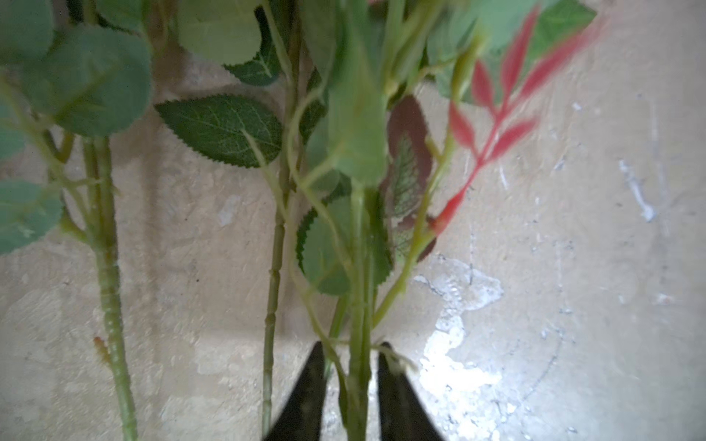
[request] Which gripper-frame move puts the fingers right at the stem at [295, 37]?
[1] left 2.4 cm; up 10.5 cm; forward 6.7 cm
[2] right 2.4 cm; up 10.5 cm; forward 6.7 cm
[3] left 2.4 cm; down 10.5 cm; forward 6.7 cm
[4] right 2.4 cm; down 10.5 cm; forward 6.7 cm
[reply] 1
